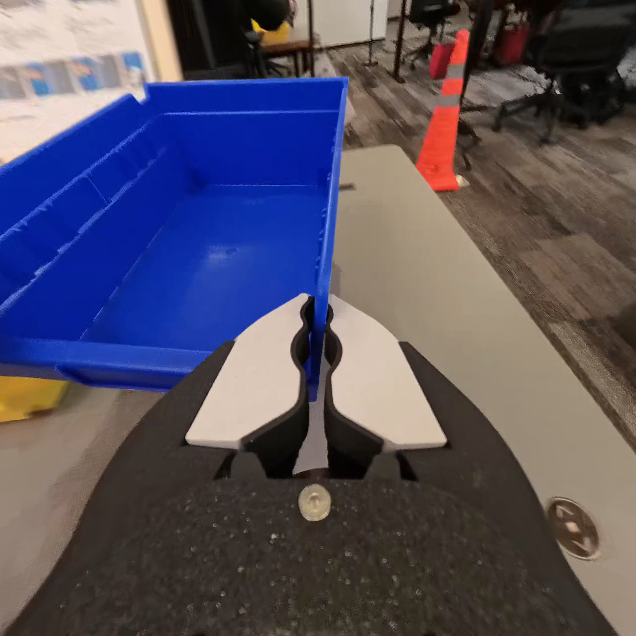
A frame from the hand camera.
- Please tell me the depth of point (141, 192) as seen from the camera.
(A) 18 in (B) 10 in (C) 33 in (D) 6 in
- B
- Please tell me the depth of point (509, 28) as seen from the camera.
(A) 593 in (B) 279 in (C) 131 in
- C
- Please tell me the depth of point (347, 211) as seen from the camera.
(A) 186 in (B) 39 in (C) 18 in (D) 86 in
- C
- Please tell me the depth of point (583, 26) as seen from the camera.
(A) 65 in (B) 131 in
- A
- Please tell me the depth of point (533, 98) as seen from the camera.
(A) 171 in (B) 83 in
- B
